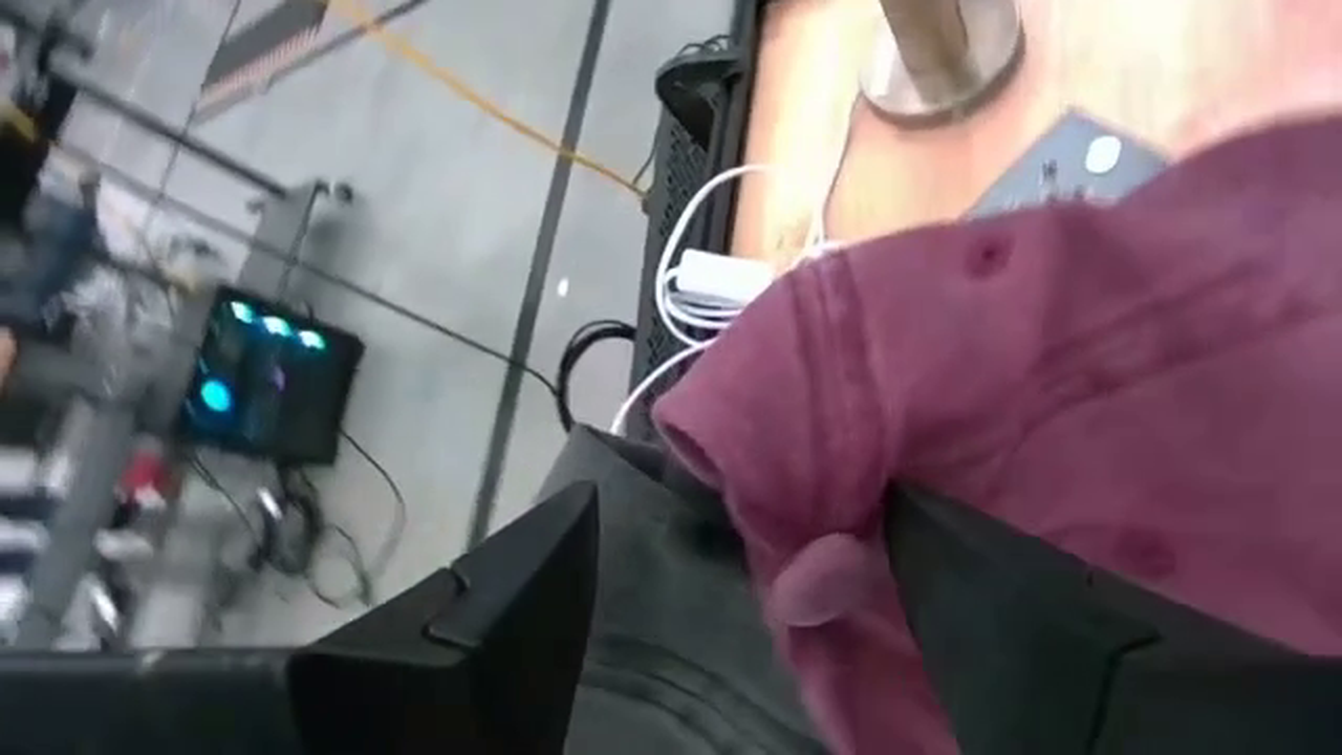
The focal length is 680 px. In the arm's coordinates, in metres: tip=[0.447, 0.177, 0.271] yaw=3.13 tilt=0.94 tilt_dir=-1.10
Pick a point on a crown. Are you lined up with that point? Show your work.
Crown: pixel (829, 577)
Where the gripper would land, going straight down: (748, 507)
Gap right in the image ≈ 0.008 m
Gap up in the image ≈ -0.011 m
Image right, in the arm's axes = (cos(yaw), sin(yaw)) = (cos(3.13), sin(3.13)) = (-1.000, 0.012)
Image up, in the arm's axes = (-sin(yaw), cos(yaw)) = (-0.012, -1.000)
Move = gap right · image right + gap up · image up = 0.008 · (-1.000, 0.012) + (-0.011) · (-0.012, -1.000) = (-0.008, 0.011) m
New position = tip + move = (0.447, 0.177) + (-0.008, 0.011) = (0.439, 0.188) m
Distance to move = √((-0.008)² + 0.011²) = 0.014 m
Lined up (within 0.02 m)? 0.014 < 0.02, so yes
